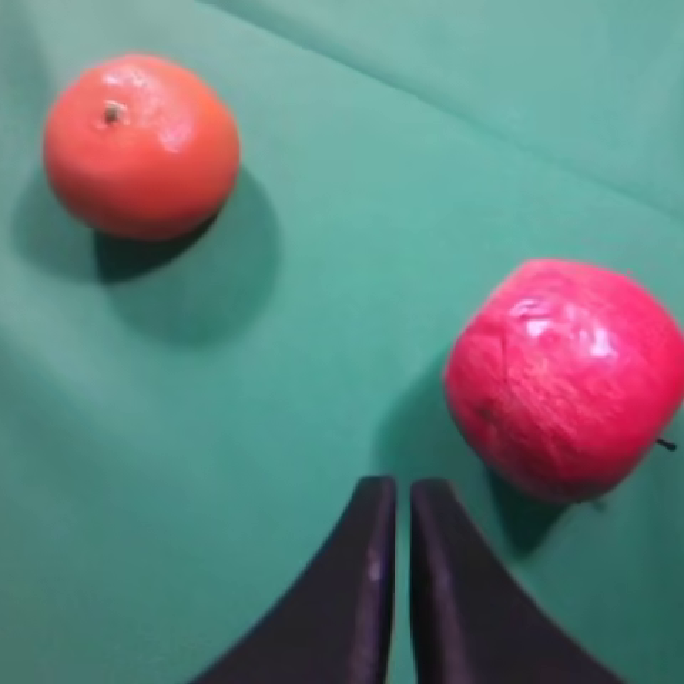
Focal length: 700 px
Someone behind the camera has a finger on the orange-red fruit at x=140, y=143. Should I tell them to slide it right or left to reach the apple?
Right
If the orange-red fruit at x=140, y=143 is handed over to where the apple sits, which way does it travel in the image, left or right?
Right
After rotating the image 180 degrees, would the orange-red fruit at x=140, y=143 be shown lower than the apple?
Yes
